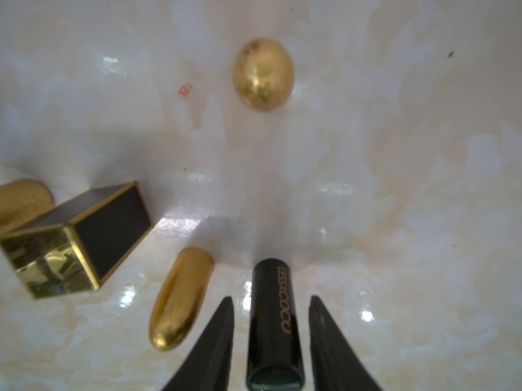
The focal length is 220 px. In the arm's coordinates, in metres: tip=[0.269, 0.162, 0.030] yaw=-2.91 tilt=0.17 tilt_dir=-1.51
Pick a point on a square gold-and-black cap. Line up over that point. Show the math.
Square gold-and-black cap: at (77, 237)
Where the gripper would land: (272, 312)
Error right in the image ≈ -0.060 m
Error up in the image ≈ 0.043 m
Image right, in the arm's axes = (cos(yaw), sin(yaw)) = (cos(-2.91), sin(-2.91)) = (-0.973, -0.230)
Image up, in the arm's axes = (-sin(yaw), cos(yaw)) = (0.230, -0.973)
Move = error right × image right + error up × image up = -0.060 × (-0.973, -0.230) + 0.043 × (0.230, -0.973) = (0.068, -0.028) m
Target = tip + move = (0.269, 0.162) + (0.068, -0.028) = (0.337, 0.134) m
Length of the move = √(0.068² + (-0.028)²) = 0.074 m
Lined up before moving (within 0.02 m)? 0.074 ≥ 0.02, so no
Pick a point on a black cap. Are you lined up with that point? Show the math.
Black cap: at (272, 315)
Where the gripper would land: (272, 312)
Error right in the image ≈ 0.000 m
Error up in the image ≈ 0.008 m
Image right, in the arm's axes = (cos(yaw), sin(yaw)) = (cos(-2.91), sin(-2.91)) = (-0.973, -0.230)
Image up, in the arm's axes = (-sin(yaw), cos(yaw)) = (0.230, -0.973)
Move = error right × image right + error up × image up = 0.000 × (-0.973, -0.230) + 0.008 × (0.230, -0.973) = (0.002, -0.008) m
Target = tip + move = (0.269, 0.162) + (0.002, -0.008) = (0.271, 0.154) m
Length of the move = √(0.002² + (-0.008)²) = 0.008 m
Lined up (within 0.02 m)? 0.008 < 0.02, so yes
